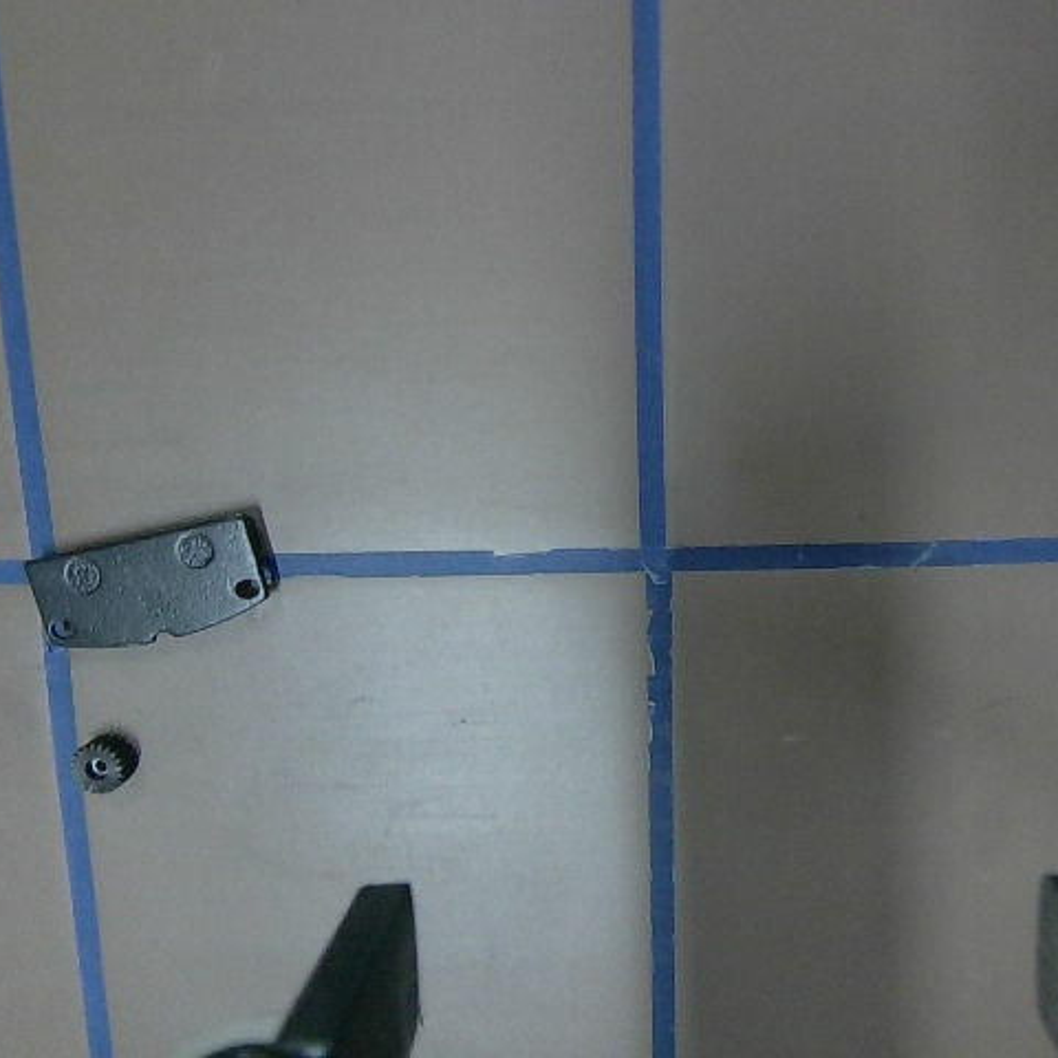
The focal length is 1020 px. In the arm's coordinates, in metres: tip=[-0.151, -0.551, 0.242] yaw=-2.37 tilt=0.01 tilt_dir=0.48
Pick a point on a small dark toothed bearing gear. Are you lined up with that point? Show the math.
Small dark toothed bearing gear: pixel (109, 759)
Where the gripper would land: (680, 611)
Gap right in the picture ≈ -0.227 m
Gap up in the picture ≈ -0.053 m
Picture right, in the arm's axes = (cos(yaw), sin(yaw)) = (cos(-2.37), sin(-2.37)) = (-0.717, -0.697)
Picture up, in the arm's axes = (-sin(yaw), cos(yaw)) = (0.697, -0.717)
Move = gap right * picture right + gap up * picture up = -0.227 * (-0.717, -0.697) + (-0.053) * (0.697, -0.717) = (0.126, 0.196) m
New position = tip + move = (-0.151, -0.551) + (0.126, 0.196) = (-0.025, -0.355) m
Distance to move = sqrt(0.126^2 + 0.196^2) = 0.233 m
Lined up (within 0.02 m)? 0.233 >= 0.02, so no
